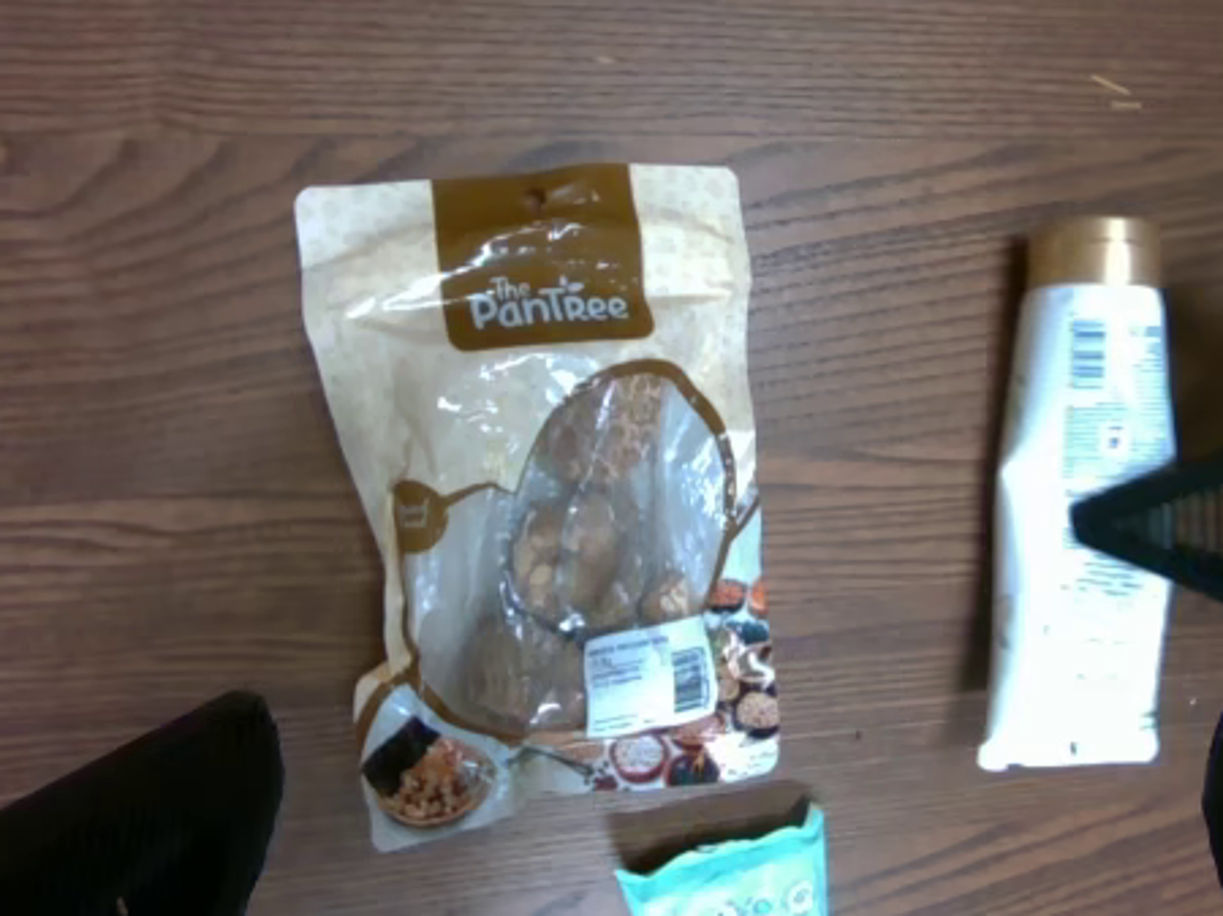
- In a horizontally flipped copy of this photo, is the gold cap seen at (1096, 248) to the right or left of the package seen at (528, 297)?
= left
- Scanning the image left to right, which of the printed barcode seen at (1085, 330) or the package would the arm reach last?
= the printed barcode
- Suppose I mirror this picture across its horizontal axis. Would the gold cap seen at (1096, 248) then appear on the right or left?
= right
